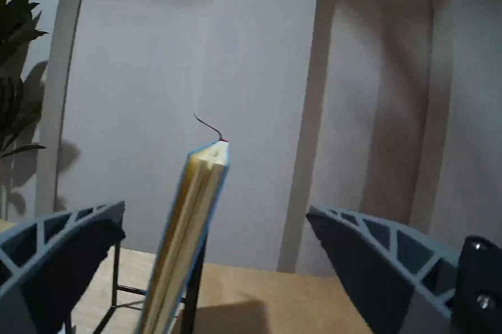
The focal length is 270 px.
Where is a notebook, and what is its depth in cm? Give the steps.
Location: (204, 173)
Edges: (158, 250), (194, 262)
Size in pixels = √((194 − 158)² + (262 − 250)²) = 38 px
Actual size ≈ 2.8 cm
Distance = focal length × actual size ÷ size in pixels = 270 × 2.8 ÷ 38 = 19.9 cm
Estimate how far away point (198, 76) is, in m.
1.473
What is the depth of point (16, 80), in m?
1.312
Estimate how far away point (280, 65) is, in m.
1.276
